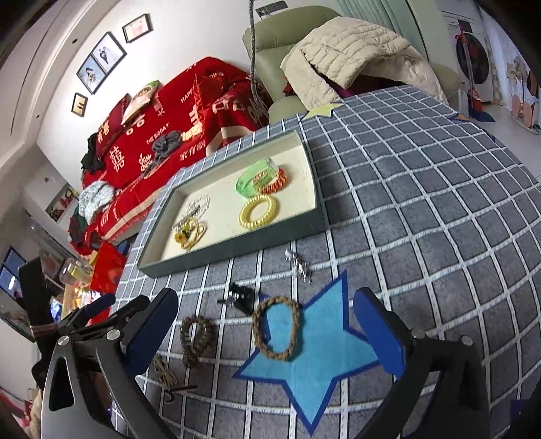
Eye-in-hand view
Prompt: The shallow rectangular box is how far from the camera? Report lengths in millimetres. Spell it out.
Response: One hundred ninety-three millimetres.

